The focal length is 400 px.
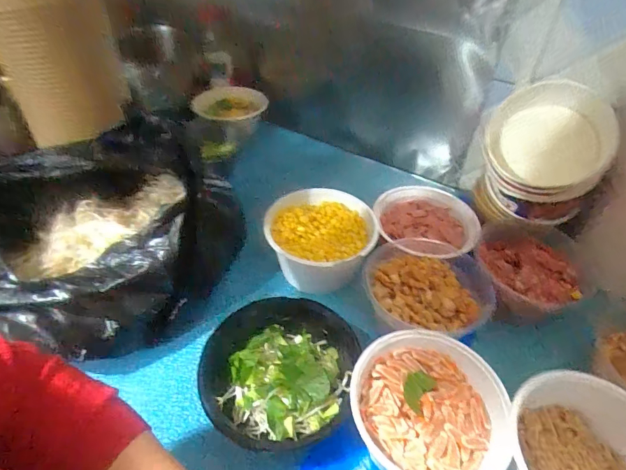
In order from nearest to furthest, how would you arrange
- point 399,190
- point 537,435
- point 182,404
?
point 537,435, point 182,404, point 399,190

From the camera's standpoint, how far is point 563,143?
59.9cm

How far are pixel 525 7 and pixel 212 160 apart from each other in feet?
2.166

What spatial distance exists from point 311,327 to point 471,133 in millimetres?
537

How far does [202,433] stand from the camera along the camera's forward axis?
482 mm

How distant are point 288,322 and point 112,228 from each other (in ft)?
1.035

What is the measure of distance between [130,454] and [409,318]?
1.190ft

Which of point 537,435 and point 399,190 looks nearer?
point 537,435

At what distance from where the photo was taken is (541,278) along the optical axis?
1.925ft

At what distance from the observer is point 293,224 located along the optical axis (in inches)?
24.76

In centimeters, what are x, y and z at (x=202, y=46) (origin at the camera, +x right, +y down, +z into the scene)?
(-22.8, -39.1, 83.7)

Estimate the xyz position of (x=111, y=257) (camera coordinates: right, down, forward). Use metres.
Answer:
(-0.242, 0.026, 0.487)

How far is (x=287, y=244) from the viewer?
0.612m

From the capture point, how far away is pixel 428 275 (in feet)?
1.879

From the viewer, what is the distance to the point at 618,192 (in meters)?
0.581

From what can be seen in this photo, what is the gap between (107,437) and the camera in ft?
0.893

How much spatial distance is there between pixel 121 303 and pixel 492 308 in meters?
0.475

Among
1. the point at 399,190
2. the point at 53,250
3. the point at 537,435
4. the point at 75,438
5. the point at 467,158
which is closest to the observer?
the point at 75,438

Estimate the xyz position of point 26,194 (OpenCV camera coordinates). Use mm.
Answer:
(-437, -63, 621)

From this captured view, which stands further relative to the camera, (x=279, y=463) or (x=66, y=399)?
(x=279, y=463)

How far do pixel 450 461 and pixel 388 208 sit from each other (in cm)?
42.1

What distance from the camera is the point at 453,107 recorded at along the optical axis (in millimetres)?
898

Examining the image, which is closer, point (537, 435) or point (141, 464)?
point (141, 464)
